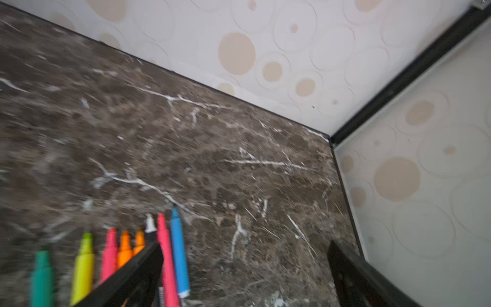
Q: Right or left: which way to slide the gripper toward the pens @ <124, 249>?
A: left
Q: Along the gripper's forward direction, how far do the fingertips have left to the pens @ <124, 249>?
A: 8.8 cm
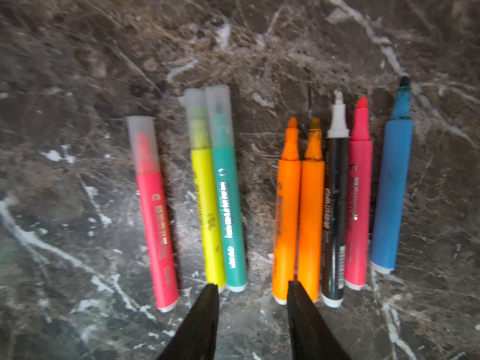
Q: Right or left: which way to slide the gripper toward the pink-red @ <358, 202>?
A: right
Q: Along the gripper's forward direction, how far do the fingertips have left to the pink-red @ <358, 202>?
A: 5.1 cm
